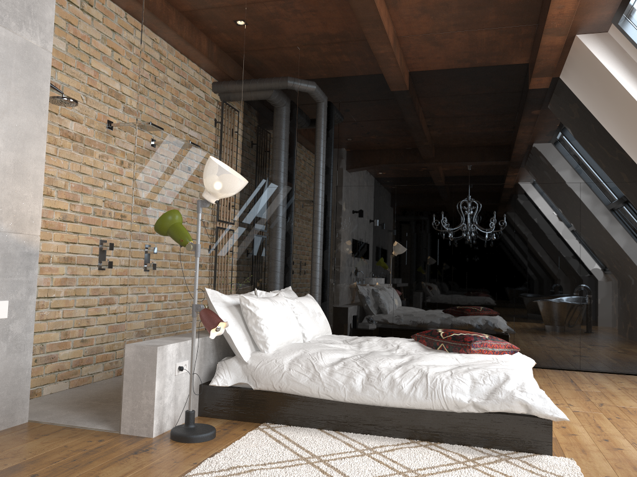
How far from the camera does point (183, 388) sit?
3.33 metres

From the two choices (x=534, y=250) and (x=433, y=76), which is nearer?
(x=534, y=250)

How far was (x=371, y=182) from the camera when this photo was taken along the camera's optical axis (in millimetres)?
6581

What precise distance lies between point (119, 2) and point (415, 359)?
3.74 m

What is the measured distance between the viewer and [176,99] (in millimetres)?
3592

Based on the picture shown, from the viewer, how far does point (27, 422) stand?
10.6 ft

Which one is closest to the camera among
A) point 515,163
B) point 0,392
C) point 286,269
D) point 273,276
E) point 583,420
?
point 0,392

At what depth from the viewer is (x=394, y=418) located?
10.3ft

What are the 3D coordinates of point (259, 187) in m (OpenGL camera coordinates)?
(-0.53, 0.46, -4.95)

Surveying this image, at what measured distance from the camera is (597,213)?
19.2 ft

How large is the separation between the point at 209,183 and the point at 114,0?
2.51 meters

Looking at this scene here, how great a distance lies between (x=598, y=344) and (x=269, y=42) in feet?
14.9

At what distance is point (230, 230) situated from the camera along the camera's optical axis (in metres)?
4.39

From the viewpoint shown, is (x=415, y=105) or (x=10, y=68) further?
(x=415, y=105)

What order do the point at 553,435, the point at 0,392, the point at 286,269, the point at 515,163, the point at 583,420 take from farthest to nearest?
the point at 515,163 → the point at 286,269 → the point at 583,420 → the point at 553,435 → the point at 0,392

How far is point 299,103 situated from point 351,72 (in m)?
0.76

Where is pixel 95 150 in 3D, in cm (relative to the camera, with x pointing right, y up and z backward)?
(-179, 71, -443)

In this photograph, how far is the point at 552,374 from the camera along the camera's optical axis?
18.2ft

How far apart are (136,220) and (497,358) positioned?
8.08ft

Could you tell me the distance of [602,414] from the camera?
153 inches

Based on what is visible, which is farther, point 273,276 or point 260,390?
point 273,276

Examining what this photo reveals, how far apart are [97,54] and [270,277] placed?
2423 millimetres

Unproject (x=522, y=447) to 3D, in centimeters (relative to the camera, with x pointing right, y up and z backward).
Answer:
(109, -112, -295)
